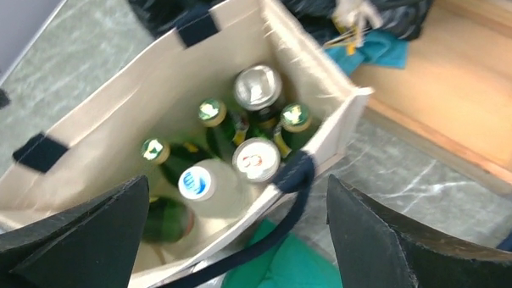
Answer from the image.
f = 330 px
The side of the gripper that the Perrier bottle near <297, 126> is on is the right.
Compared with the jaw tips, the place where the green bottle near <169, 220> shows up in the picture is lower.
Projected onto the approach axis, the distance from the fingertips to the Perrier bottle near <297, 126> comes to 14 cm.
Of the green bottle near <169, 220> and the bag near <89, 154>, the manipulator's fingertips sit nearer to the bag.
